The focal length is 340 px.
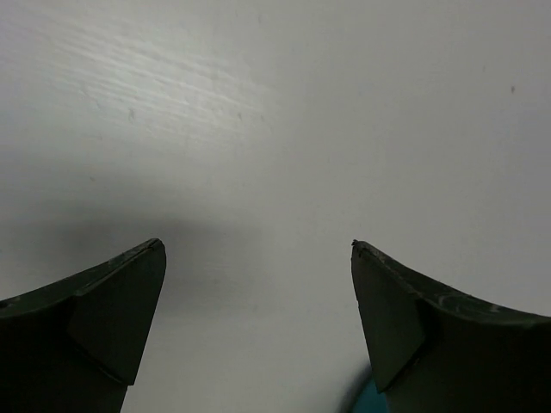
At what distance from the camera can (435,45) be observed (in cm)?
32.3

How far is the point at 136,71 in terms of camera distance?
0.752ft

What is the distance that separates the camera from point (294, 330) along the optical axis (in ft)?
1.09

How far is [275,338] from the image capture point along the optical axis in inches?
12.76

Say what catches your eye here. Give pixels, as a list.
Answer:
- bin (366, 400)

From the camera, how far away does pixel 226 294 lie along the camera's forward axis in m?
0.29

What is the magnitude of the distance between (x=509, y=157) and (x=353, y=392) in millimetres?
334

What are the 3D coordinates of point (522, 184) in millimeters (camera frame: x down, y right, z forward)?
(-32, 320, 423)

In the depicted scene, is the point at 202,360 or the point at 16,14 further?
the point at 202,360

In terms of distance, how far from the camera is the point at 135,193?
246 millimetres

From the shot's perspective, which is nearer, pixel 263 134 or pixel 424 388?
pixel 424 388

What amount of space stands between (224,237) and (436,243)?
0.25 metres

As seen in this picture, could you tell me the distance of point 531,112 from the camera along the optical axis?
401 millimetres

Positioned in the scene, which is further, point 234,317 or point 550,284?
point 550,284

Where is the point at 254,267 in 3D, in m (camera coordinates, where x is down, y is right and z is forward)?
(0.051, -0.013, 0.298)

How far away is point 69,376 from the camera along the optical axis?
0.08 meters

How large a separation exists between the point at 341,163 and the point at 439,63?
0.14 m

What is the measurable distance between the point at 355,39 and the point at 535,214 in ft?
1.18
